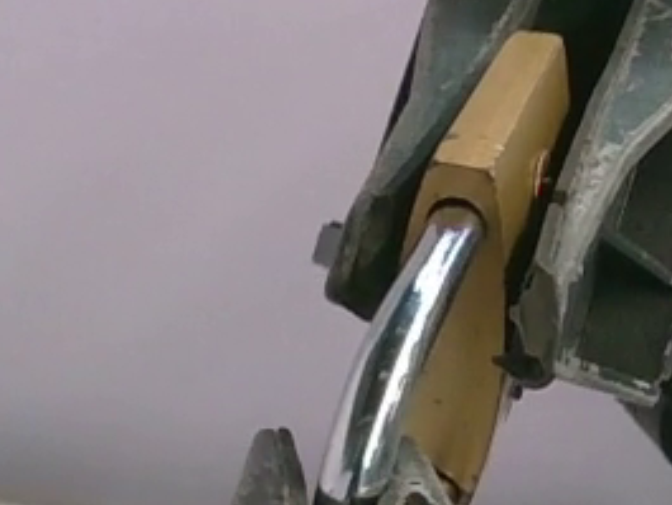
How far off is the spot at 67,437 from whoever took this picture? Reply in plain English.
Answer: 90 centimetres from the camera.
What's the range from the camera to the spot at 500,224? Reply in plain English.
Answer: Depth: 14 centimetres.
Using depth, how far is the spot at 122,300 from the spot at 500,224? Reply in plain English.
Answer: The distance is about 71 centimetres.
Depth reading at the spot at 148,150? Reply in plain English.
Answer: Estimated at 77 centimetres.
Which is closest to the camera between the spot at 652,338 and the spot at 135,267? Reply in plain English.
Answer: The spot at 652,338 is in front.
